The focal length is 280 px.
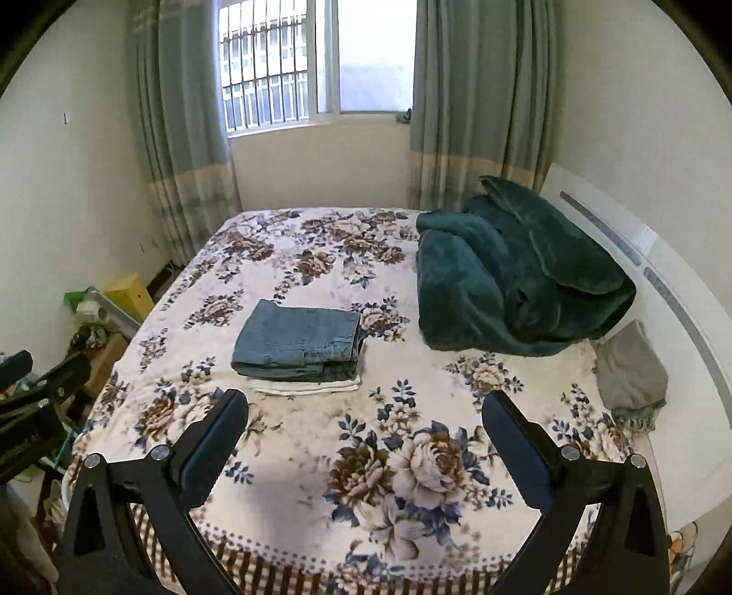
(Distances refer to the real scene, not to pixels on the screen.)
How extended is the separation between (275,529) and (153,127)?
7.491ft

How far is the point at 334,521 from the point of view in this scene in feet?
1.744

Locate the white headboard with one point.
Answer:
(663, 275)

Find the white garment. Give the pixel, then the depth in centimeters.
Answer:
(307,386), 75.8 centimeters

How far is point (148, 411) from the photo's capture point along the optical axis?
2.200 ft

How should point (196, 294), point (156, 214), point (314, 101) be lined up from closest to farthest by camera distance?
point (196, 294), point (314, 101), point (156, 214)

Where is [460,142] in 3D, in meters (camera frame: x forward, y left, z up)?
(1.360, -0.504, 0.939)

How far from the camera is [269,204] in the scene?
1.819 m

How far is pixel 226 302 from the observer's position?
3.335 feet

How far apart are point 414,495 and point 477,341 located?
48.1cm

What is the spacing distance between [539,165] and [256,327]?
179.0cm

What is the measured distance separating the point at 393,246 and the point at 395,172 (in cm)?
67.9

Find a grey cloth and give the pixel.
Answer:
[631, 370]

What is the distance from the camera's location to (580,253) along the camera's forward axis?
2.666 feet

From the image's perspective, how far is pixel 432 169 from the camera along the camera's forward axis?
1490mm

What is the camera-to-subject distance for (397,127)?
4.726 feet

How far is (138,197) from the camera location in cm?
154.0

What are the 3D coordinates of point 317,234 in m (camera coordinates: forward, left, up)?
(1.336, 0.242, 0.370)

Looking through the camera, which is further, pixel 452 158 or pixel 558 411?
pixel 452 158
